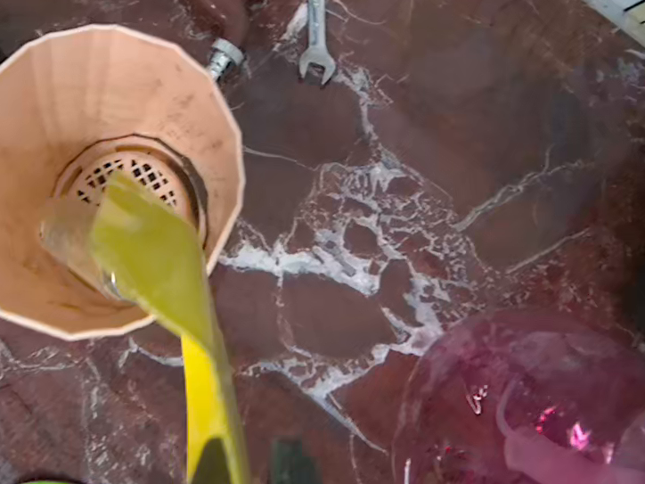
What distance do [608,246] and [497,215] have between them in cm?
7.7

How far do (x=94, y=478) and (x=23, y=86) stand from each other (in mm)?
215

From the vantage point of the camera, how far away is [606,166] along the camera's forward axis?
447 mm

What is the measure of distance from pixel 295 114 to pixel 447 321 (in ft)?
0.525

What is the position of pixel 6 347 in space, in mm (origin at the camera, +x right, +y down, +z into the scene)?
(-193, 58, 361)

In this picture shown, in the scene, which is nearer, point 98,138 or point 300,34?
point 98,138

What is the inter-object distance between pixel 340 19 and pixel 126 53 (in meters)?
0.189

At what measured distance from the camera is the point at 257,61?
412 mm

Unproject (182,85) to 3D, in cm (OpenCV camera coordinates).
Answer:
(-7.6, -7.9, 30.7)

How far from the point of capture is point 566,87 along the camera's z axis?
0.451 m

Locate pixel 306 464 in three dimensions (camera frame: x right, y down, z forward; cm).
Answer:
(-0.3, 2.8, 9.2)

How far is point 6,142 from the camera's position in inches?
11.74

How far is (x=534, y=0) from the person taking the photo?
1.501 feet

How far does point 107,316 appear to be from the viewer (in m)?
0.273

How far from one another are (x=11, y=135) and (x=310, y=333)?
0.210 metres

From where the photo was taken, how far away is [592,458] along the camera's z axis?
0.850 feet

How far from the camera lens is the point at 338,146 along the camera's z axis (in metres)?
0.414

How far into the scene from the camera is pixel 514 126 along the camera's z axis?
439 millimetres

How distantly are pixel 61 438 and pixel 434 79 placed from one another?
0.328 meters
